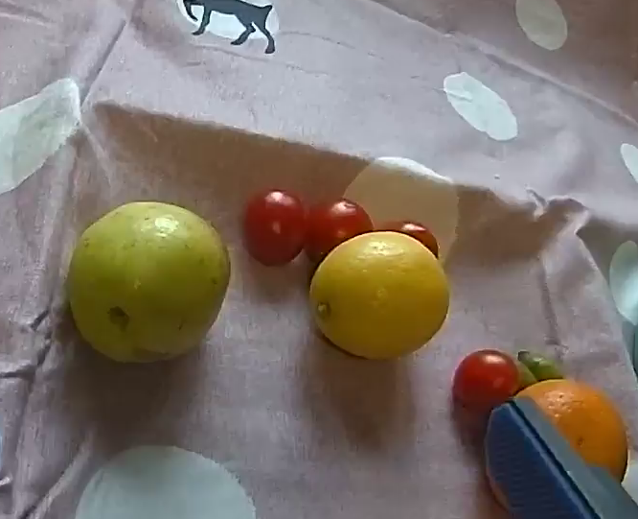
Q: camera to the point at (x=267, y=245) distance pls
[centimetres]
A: 24.4 cm
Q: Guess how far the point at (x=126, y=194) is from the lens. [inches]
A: 8.9 in
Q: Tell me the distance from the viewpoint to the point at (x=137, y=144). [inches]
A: 9.2 in
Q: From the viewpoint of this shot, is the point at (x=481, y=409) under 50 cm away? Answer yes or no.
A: yes
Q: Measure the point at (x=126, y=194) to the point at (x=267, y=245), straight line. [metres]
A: 0.062 m
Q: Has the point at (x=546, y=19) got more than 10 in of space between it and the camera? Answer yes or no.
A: yes
